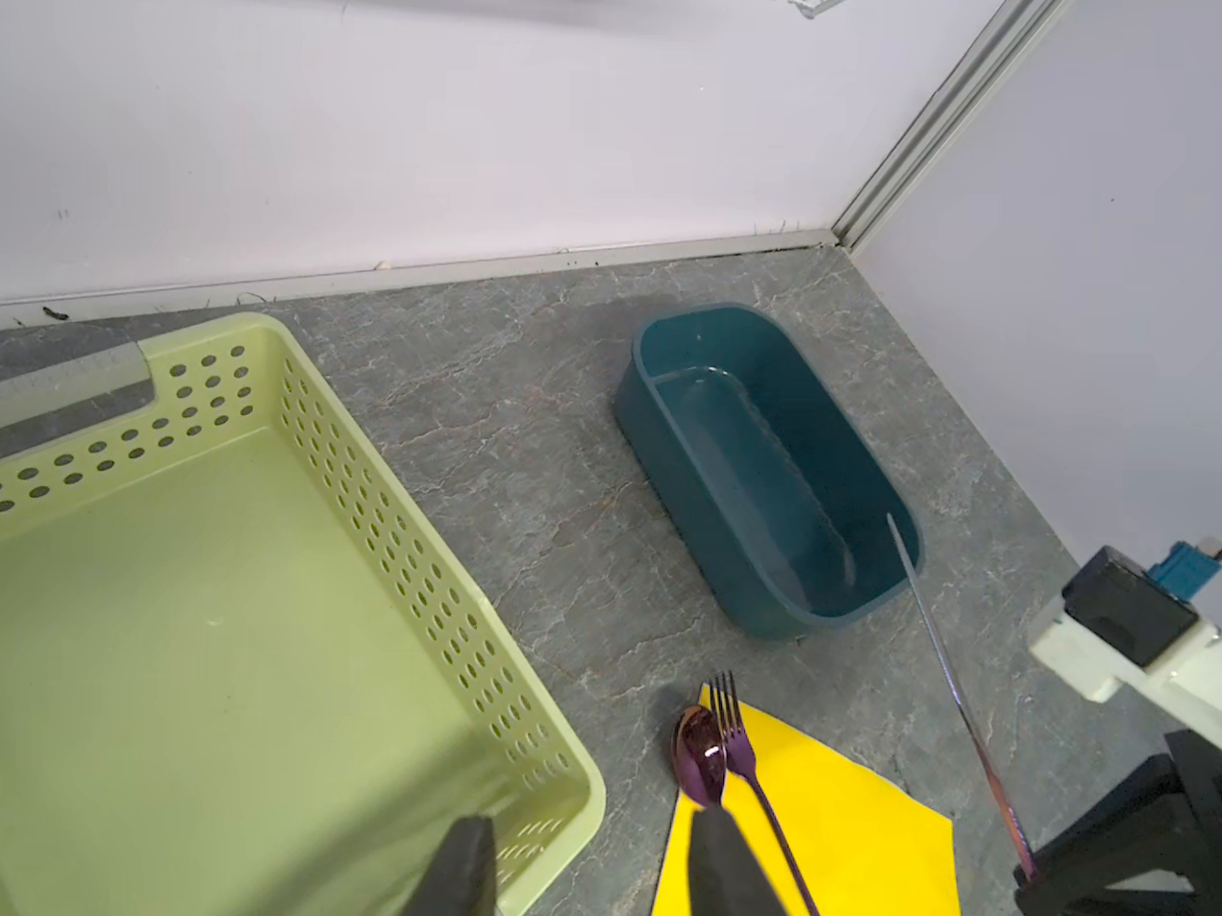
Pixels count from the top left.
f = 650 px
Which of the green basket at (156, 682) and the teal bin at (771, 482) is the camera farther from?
teal bin
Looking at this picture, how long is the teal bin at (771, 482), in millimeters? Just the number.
258
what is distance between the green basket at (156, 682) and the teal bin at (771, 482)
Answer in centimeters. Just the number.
43.5
